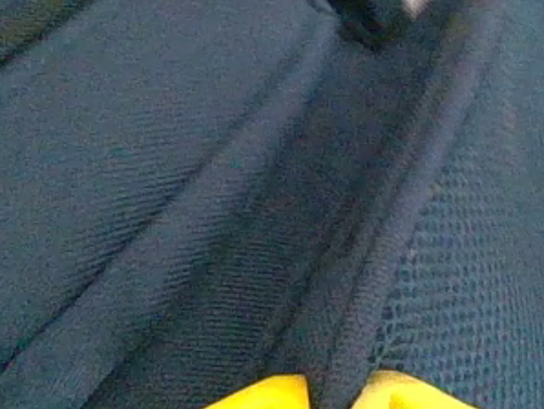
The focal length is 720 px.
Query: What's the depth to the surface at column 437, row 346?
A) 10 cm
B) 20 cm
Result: A
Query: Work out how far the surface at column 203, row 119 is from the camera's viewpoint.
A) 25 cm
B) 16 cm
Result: B
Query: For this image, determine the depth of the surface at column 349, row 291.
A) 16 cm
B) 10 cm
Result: B
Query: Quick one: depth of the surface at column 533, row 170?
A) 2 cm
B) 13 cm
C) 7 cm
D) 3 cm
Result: B
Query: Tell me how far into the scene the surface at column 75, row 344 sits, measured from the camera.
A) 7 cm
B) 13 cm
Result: B
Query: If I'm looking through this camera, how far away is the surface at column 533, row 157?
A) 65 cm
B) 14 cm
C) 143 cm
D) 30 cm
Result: B
